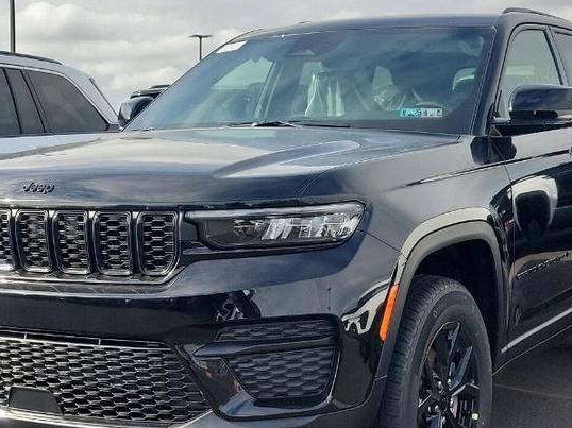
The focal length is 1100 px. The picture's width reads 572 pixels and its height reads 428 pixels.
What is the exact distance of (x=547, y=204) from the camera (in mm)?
4675

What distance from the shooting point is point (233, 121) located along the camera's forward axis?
4810mm

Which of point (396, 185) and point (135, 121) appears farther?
point (135, 121)

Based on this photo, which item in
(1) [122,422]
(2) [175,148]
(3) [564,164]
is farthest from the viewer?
(3) [564,164]

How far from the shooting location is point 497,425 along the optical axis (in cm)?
504

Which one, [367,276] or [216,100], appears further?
[216,100]

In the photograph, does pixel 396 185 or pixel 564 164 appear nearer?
pixel 396 185

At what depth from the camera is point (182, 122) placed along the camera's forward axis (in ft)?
16.3

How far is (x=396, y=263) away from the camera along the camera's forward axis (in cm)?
341

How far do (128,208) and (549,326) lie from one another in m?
2.36

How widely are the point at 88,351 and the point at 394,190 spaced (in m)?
1.08

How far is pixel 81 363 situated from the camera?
10.8 feet

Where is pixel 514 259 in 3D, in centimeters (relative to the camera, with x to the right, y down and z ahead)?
(90, 18, 431)

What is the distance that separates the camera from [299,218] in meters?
3.24

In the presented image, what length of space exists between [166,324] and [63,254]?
16.5 inches

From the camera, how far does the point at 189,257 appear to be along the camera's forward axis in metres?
3.22

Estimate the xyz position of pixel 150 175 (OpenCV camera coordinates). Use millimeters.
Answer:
(-411, -116, 3365)

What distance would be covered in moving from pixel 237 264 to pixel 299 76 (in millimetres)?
1893

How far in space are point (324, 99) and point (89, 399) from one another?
191 centimetres

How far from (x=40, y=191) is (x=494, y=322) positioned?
1849 mm

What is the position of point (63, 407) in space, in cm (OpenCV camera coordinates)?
(-68, 59, 335)

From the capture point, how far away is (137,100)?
559 centimetres

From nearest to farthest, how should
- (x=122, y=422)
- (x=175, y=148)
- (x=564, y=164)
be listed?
(x=122, y=422) < (x=175, y=148) < (x=564, y=164)
